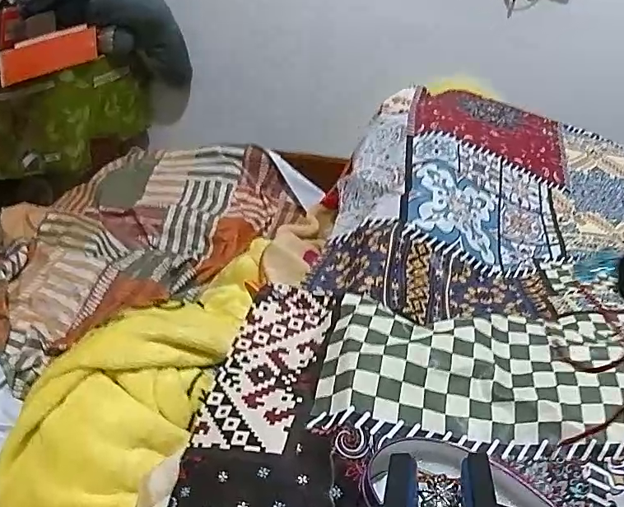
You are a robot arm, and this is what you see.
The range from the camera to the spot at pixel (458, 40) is 132.7 centimeters.
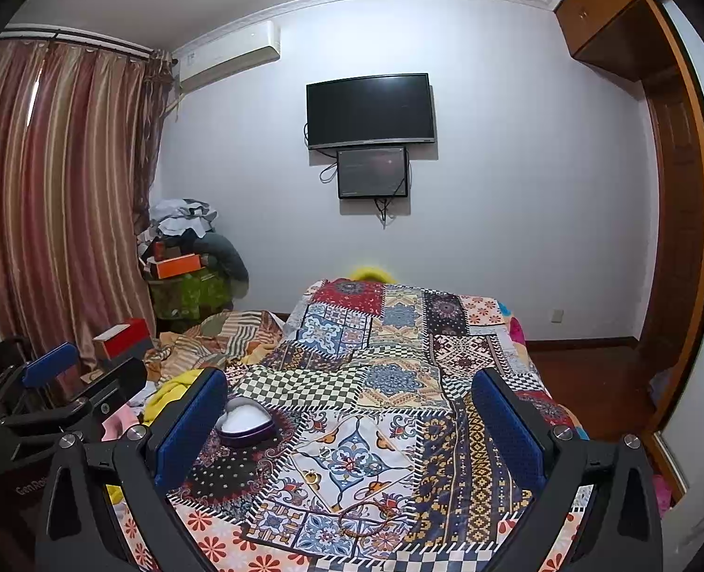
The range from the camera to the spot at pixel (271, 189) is 173.5 centimeters.
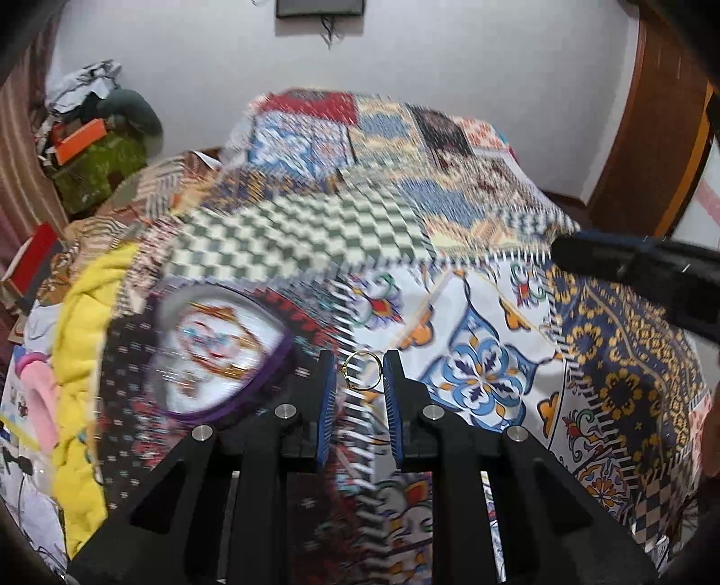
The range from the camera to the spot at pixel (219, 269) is 22.3 centimeters.
